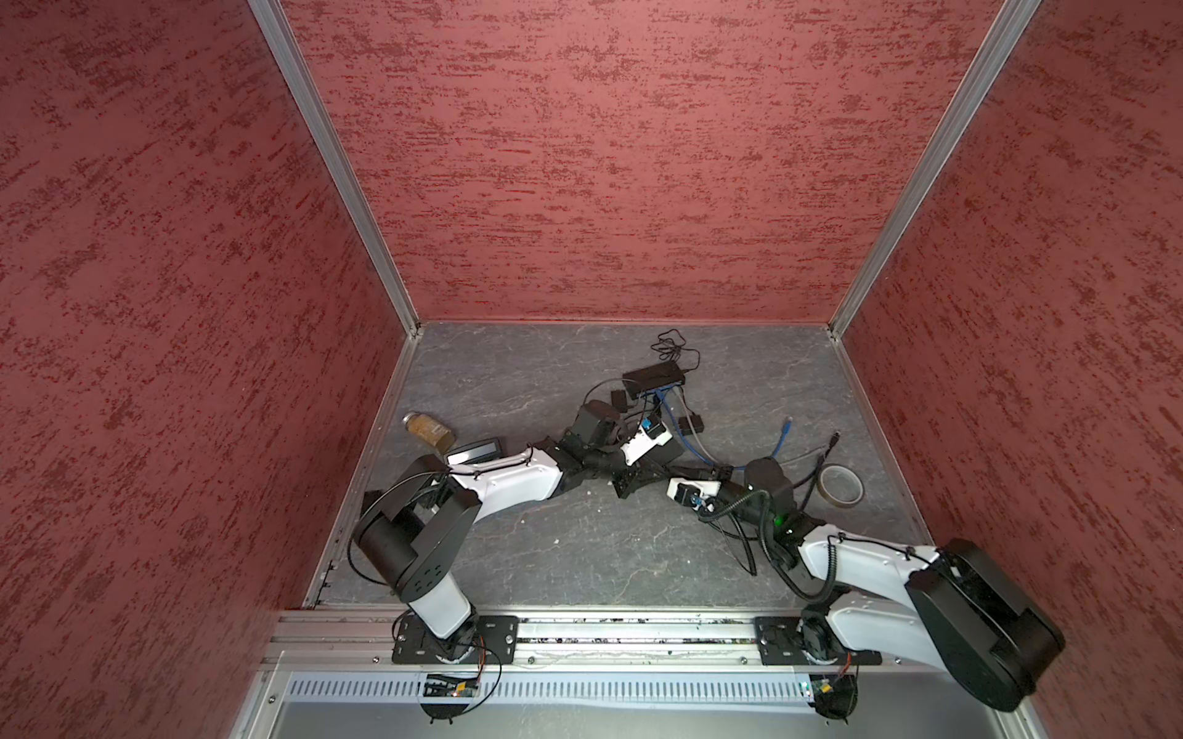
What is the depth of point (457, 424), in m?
1.031
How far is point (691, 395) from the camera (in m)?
1.093
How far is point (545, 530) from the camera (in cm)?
87.8
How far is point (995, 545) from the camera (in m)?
0.771
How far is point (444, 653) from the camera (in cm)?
67.3
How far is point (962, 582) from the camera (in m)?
0.482
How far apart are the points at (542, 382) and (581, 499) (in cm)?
32.0
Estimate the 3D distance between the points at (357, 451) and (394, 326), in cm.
35.4
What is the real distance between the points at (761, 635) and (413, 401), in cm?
87.7
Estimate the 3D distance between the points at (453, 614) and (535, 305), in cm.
79.7
